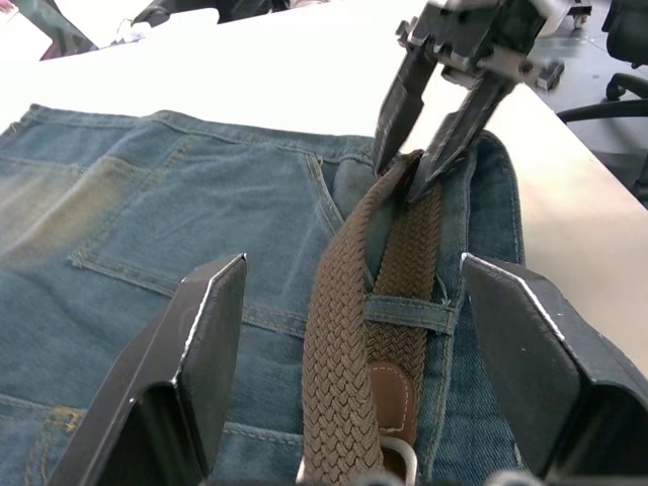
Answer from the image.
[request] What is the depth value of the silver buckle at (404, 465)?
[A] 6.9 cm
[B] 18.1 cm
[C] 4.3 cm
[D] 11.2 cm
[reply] D
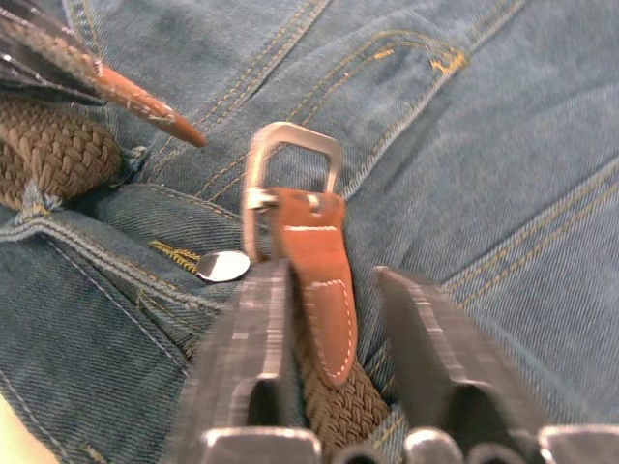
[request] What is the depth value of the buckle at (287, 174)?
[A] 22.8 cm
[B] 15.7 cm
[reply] B
